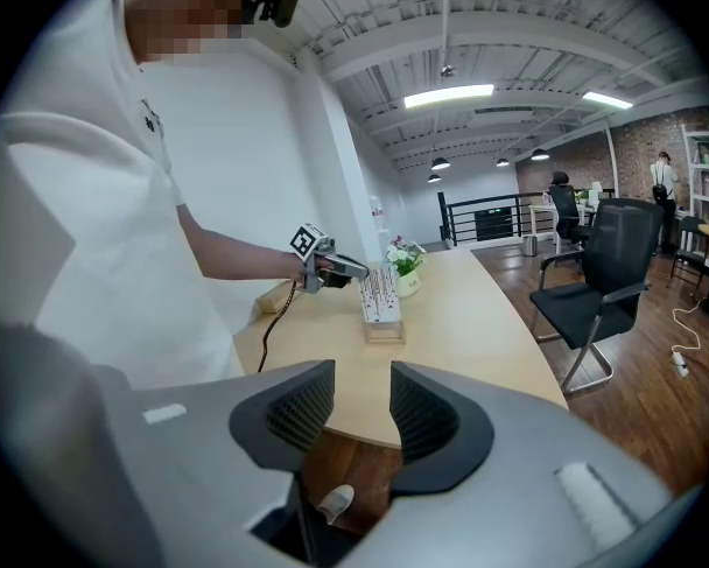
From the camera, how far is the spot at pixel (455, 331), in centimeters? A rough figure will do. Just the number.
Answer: 38
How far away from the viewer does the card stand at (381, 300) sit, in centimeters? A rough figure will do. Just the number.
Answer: 39
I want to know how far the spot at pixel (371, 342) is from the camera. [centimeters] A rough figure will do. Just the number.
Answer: 43
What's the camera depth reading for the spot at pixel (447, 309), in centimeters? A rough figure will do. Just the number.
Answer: 46
